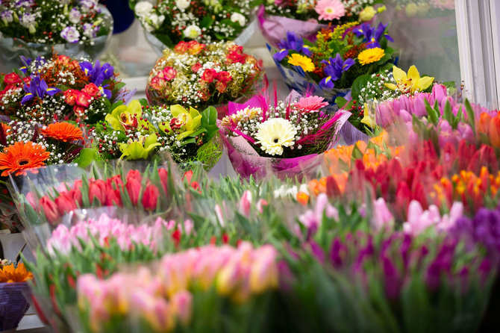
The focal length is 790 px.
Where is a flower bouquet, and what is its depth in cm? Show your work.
Pixel: (158, 133)
Edges: (89, 131), (215, 134)
Apparent size = sqrt((215 - 89)^2 + (134 - 131)^2) = 126 px
True size: about 28.3 cm
Depth = focal length * true size / apparent size = 790 * 28.3 / 126 = 177.4 cm
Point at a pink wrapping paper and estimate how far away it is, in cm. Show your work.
Pixel: (269, 164)
Edges: (227, 151), (335, 143)
Apparent size = sqrt((335 - 227)^2 + (151 - 143)^2) = 108 px
True size: about 24.1 cm
Depth = focal length * true size / apparent size = 790 * 24.1 / 108 = 176.3 cm
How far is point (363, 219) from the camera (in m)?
1.111
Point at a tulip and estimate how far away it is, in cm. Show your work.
Pixel: (264, 270)
Edges: (260, 293), (269, 245)
Apparent size = sqrt((269 - 260)^2 + (293 - 245)^2) = 49 px
True size: about 6.1 cm
Depth = focal length * true size / apparent size = 790 * 6.1 / 49 = 98.3 cm
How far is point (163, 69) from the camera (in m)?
2.157
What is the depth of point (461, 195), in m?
1.133
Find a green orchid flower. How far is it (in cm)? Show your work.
Pixel: (129, 118)
Edges: (106, 115), (152, 126)
Apparent size = sqrt((152 - 106)^2 + (126 - 115)^2) = 47 px
True size: about 10.8 cm
Depth = focal length * true size / apparent size = 790 * 10.8 / 47 = 181.5 cm
